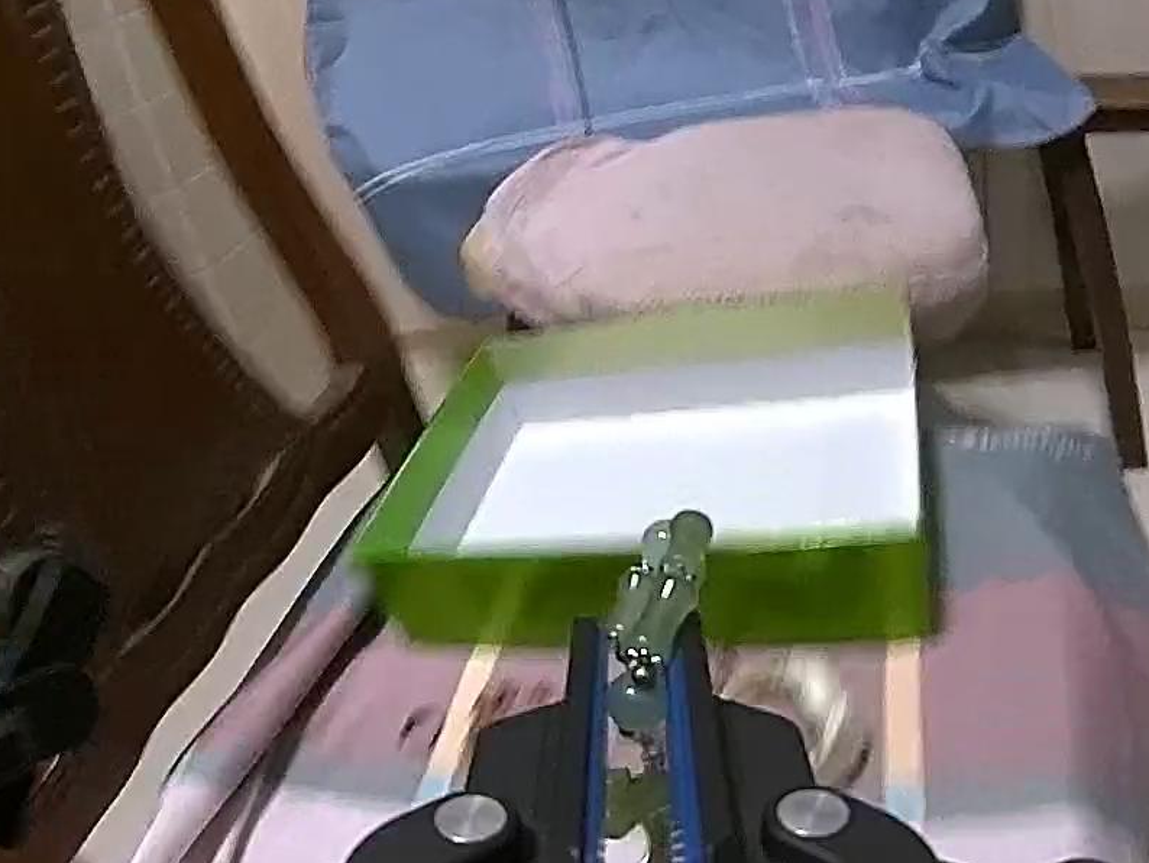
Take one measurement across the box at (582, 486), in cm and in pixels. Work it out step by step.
Physical size ≈ 29.5 cm
Edges: (379, 501), (919, 463)
Size in the image = sqrt((919 - 379)^2 + (501 - 463)^2) = 541 px
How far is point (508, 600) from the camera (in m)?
0.416
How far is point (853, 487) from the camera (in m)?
0.478
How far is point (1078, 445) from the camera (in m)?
0.471
